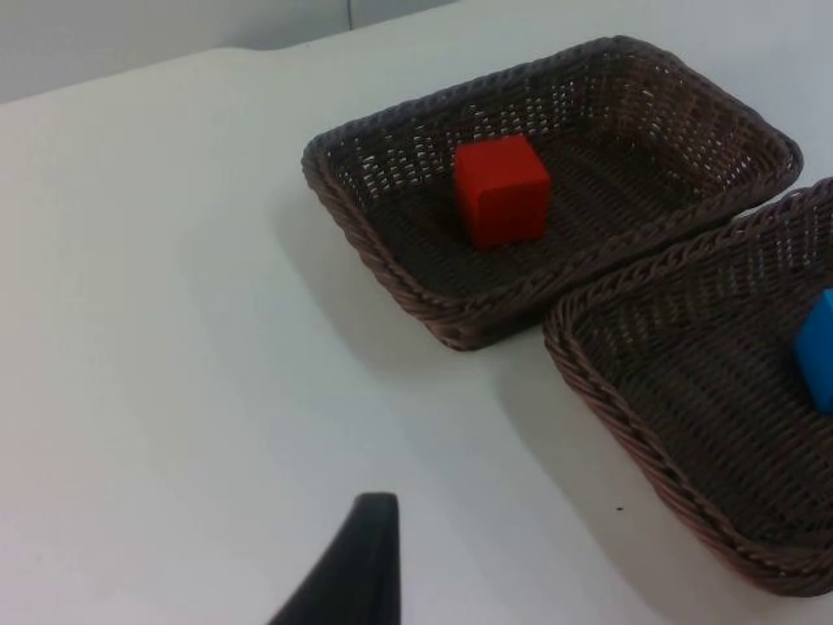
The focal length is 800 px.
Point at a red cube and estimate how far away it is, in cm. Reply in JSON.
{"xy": [501, 179], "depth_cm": 50.6}
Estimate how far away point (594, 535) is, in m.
0.420
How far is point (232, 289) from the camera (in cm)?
53.9
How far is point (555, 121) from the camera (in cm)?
61.3
